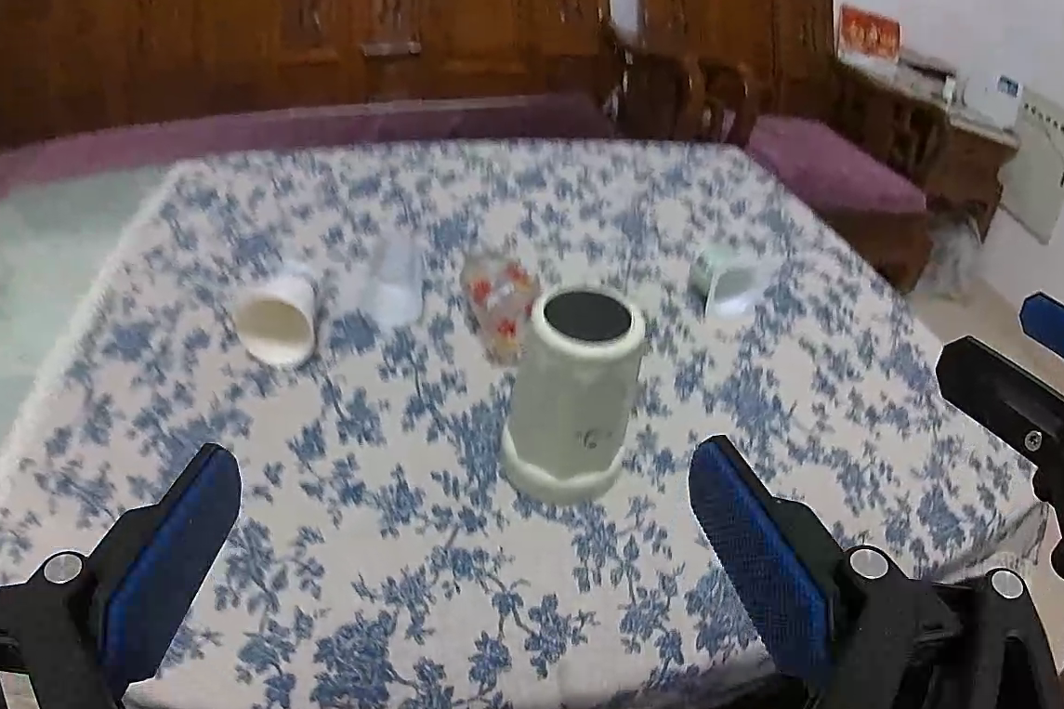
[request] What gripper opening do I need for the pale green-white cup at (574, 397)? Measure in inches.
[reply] 3.0 in
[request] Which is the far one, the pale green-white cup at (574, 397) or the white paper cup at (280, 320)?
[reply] The white paper cup
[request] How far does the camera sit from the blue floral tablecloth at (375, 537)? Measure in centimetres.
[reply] 35.0 cm
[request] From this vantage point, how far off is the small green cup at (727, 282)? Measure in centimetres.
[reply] 53.5 cm
